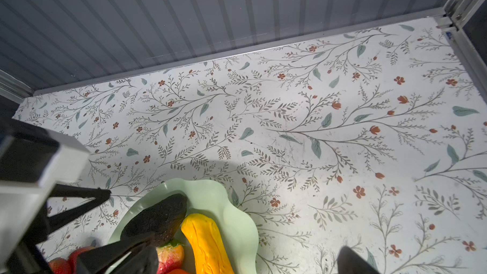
Input: If pixel rows were numbered from the bottom of the photo upward, which of the dark avocado or the red strawberry at column 59, row 265 would sit on a lower-numbered row?
Output: the red strawberry
Input: Counting everything to the gripper's left as seen by the camera, is the dark avocado one of the things counted?
Output: yes
Input: Would a small pan to the right move the red strawberry at column 59, row 265 closer to the edge of the picture?
Output: yes
Input: Answer false or true: in the wrist camera view, the gripper is to the left of the dark avocado.
Output: false
Input: Shifting the gripper to the camera's right: is that moving closer to the red strawberry at column 59, row 265?
Output: no
